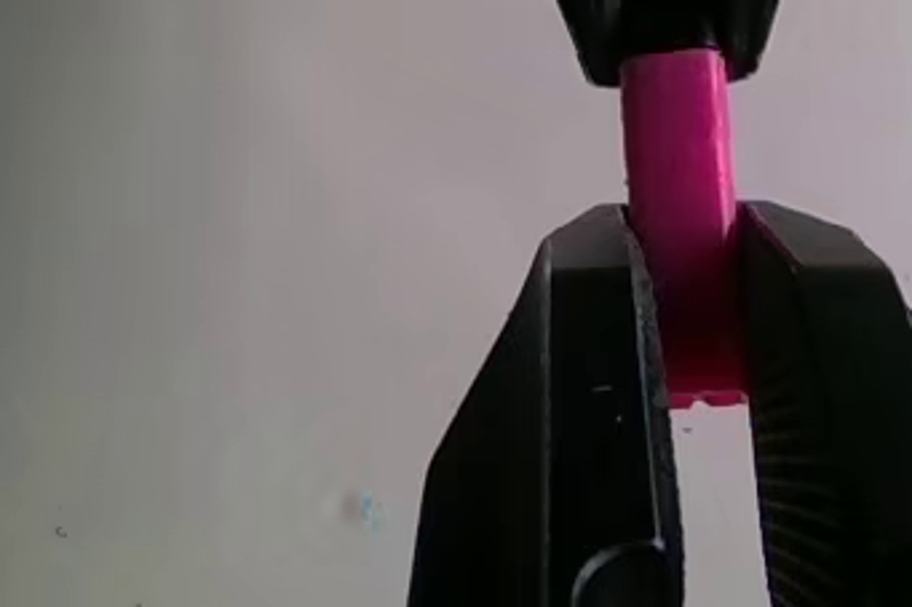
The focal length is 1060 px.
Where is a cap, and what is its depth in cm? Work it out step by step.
Pixel: (680, 185)
Edge pixels: (672, 53), (696, 399)
Size in pixels = √((696 − 672)² + (399 − 53)²) = 347 px
Real size ≈ 3.1 cm
Distance from the camera = focal length × real size ÷ size in pixels = 1060 × 3.1 ÷ 347 = 9.5 cm
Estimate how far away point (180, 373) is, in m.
0.163
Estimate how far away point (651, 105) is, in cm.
9.5
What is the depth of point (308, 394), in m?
0.166
